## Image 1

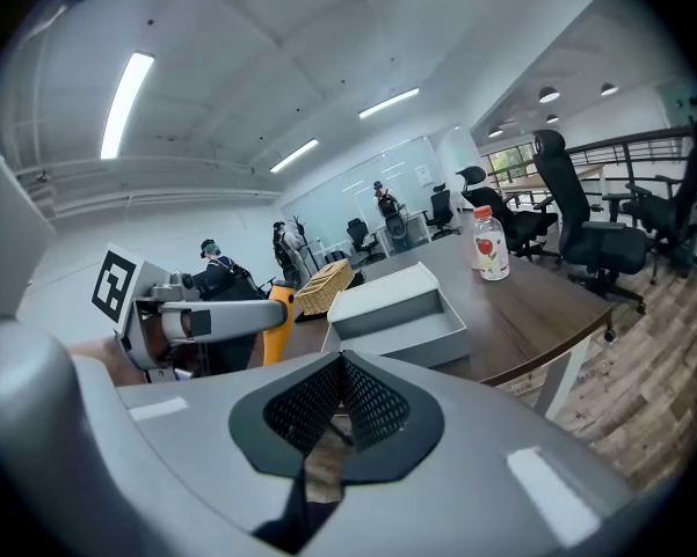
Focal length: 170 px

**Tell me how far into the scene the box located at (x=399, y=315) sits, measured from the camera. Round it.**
36 cm

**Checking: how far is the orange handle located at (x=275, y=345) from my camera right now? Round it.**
15 cm

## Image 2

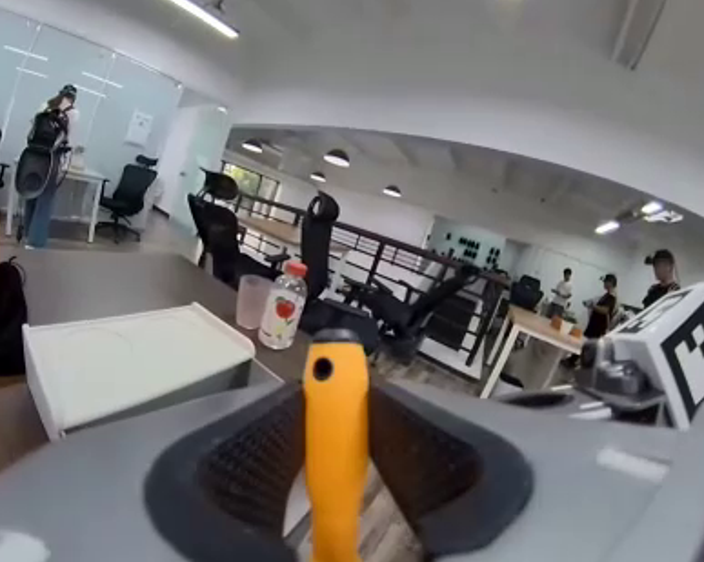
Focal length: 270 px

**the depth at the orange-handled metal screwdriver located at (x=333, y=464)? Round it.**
11 cm

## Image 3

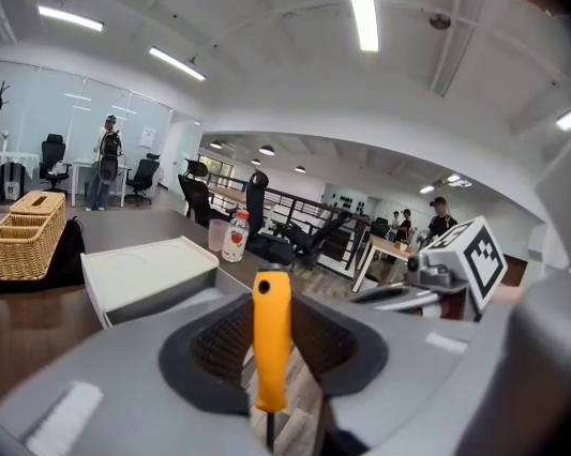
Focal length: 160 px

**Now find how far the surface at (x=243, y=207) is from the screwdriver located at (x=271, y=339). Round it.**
207 cm

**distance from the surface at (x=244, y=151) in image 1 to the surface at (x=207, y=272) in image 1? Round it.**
384 cm

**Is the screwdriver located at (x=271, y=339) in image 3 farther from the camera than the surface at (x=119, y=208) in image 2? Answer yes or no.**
No

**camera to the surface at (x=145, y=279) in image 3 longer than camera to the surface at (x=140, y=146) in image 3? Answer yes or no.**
No

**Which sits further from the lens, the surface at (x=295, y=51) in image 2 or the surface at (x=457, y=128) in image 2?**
The surface at (x=295, y=51) in image 2

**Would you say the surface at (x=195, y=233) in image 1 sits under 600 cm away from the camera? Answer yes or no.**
Yes

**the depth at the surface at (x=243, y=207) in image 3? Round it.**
207 cm

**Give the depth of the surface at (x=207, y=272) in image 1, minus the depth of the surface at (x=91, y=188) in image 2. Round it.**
-135 cm

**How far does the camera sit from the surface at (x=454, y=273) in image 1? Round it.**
47 cm

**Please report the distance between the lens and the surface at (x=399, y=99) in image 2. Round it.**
255 cm

